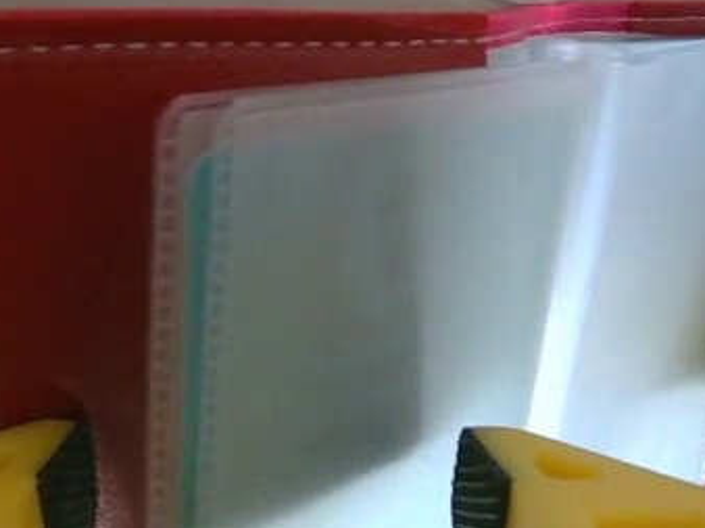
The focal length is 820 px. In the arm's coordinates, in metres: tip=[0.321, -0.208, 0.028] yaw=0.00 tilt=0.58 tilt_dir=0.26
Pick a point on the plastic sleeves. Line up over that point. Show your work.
Plastic sleeves: at (451, 261)
Where the gripper would land: (259, 445)
Gap right in the picture ≈ 0.029 m
Gap up in the picture ≈ 0.017 m
Picture right, in the arm's axes = (cos(yaw), sin(yaw)) = (cos(0.00), sin(0.00)) = (1.000, 0.000)
Picture up, in the arm's axes = (-sin(yaw), cos(yaw)) = (0.000, 1.000)
Move = gap right · picture right + gap up · picture up = 0.029 · (1.000, 0.000) + 0.017 · (0.000, 1.000) = (0.029, 0.017) m
Target = tip + move = (0.321, -0.208) + (0.029, 0.017) = (0.350, -0.191) m
Distance to move = √(0.029² + 0.017²) = 0.034 m
Lined up before moving (within 0.02 m)? 0.034 ≥ 0.02, so no
